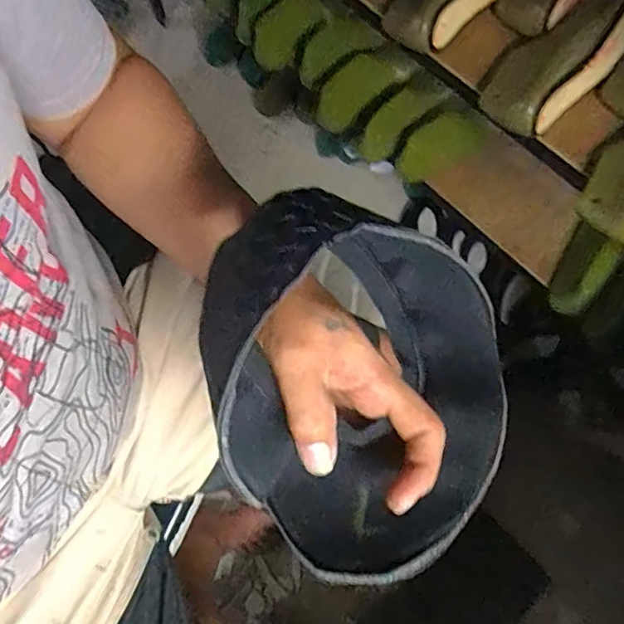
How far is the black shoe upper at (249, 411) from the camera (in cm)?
26.3
